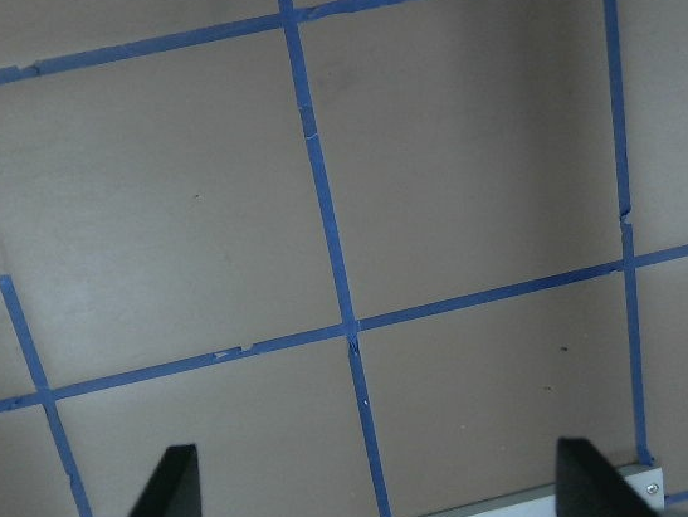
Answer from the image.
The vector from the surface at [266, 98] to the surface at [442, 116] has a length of 13.2 centimeters.
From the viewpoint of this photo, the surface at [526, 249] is 47.6 centimeters away.
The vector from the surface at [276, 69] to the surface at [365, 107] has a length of 7.0 centimeters.
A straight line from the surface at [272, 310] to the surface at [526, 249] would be 21.0 centimeters long.
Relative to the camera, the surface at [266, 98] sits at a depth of 41.9 centimeters.
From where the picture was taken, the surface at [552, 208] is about 47.0 centimeters away.
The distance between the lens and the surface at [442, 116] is 43.9 centimeters.
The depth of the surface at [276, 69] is 41.5 centimeters.
